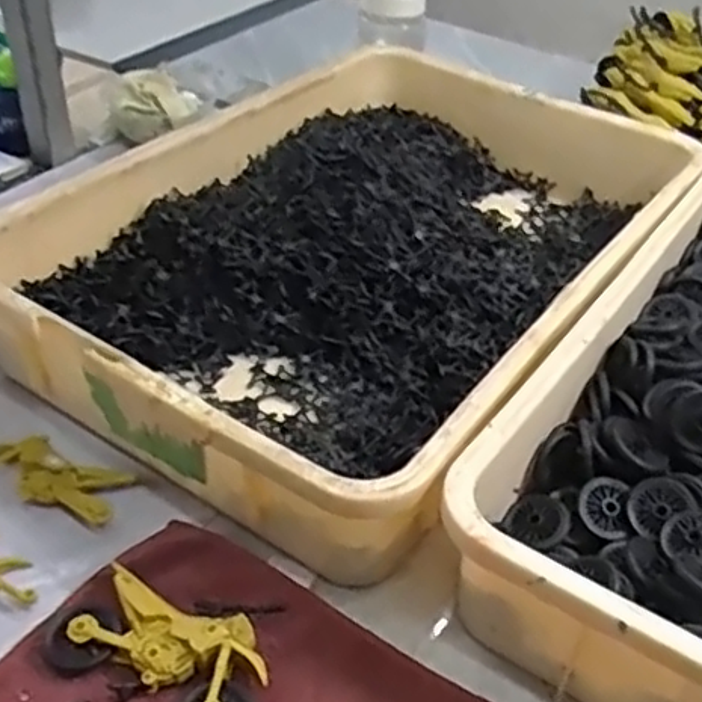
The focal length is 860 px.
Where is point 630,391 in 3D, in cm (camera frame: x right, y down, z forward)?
(17.5, 2.6, 53.4)

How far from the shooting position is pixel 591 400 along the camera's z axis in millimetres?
543

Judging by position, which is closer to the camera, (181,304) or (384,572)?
(384,572)

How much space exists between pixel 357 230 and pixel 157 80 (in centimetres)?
33.9

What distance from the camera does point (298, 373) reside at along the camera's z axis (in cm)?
60.7

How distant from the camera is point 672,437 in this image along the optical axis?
19.87 inches

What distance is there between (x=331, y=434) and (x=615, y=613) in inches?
9.69

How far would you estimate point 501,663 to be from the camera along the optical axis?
1.483 ft

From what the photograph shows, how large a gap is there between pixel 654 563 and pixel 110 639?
0.934 ft

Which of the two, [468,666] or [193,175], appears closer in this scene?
[468,666]

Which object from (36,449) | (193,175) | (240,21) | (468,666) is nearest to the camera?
(468,666)

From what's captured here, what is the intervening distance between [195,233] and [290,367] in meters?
0.13

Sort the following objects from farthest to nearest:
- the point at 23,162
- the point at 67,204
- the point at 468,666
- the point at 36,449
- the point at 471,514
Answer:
the point at 23,162 → the point at 67,204 → the point at 36,449 → the point at 468,666 → the point at 471,514

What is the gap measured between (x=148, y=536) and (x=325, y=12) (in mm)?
916

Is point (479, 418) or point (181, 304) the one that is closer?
point (479, 418)

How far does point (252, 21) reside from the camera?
117.7 centimetres

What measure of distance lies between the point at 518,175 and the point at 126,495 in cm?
50.7

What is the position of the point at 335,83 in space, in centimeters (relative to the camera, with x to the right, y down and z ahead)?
(-1.4, -24.9, 81.4)

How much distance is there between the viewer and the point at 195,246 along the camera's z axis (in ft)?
2.11

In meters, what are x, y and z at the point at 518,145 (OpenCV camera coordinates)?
(0.163, -0.199, 0.836)

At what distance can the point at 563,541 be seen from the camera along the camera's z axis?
18.88 inches

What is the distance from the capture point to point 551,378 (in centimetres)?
48.7

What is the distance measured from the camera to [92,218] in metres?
0.63
